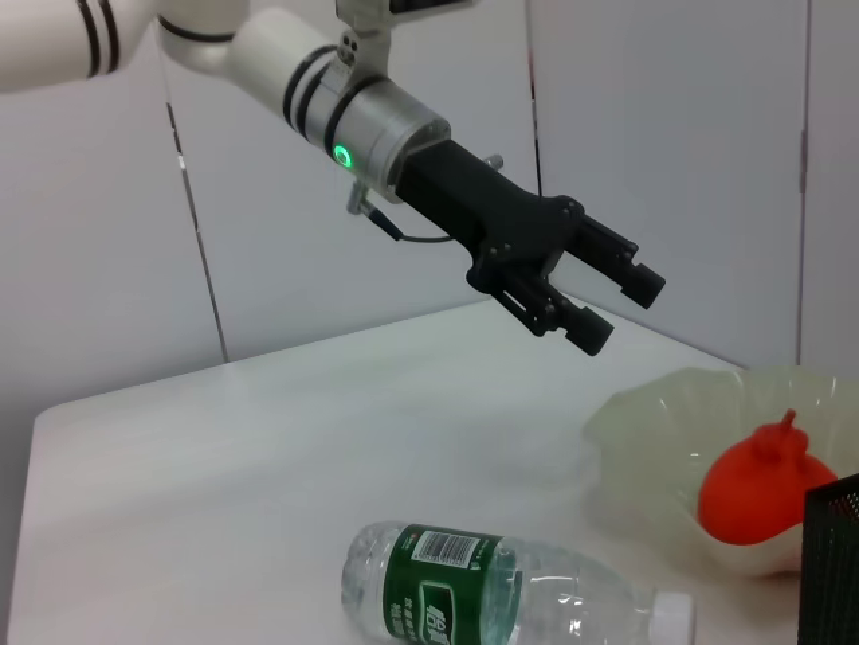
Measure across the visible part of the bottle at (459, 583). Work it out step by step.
Physical size: about 14.9 cm
Opposite edges: (342, 583), (627, 583)
Apparent size = 627 - 342 = 285 px
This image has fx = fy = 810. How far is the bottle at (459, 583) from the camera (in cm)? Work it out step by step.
Depth = focal length * physical size / apparent size = 810 * 14.9 / 285 = 42.3 cm
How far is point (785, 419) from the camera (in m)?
0.473
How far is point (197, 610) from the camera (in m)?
0.497
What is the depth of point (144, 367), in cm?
88.2
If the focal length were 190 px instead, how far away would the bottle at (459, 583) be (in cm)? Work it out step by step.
Depth = focal length * physical size / apparent size = 190 * 14.9 / 285 = 9.9 cm
